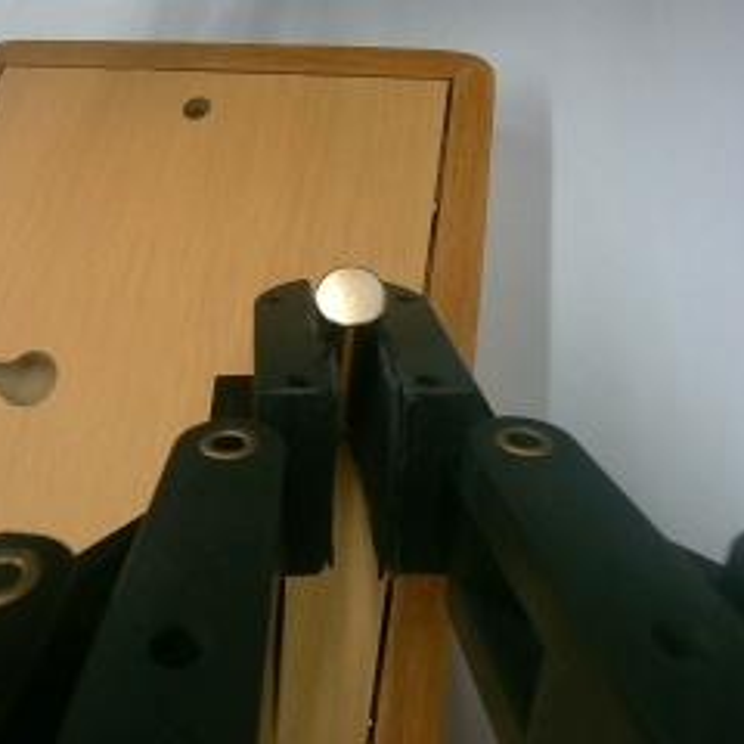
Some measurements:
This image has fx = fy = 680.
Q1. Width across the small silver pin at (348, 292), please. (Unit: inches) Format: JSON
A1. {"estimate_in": 0.4}

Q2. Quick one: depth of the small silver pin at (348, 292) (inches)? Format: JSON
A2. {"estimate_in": 3.9}

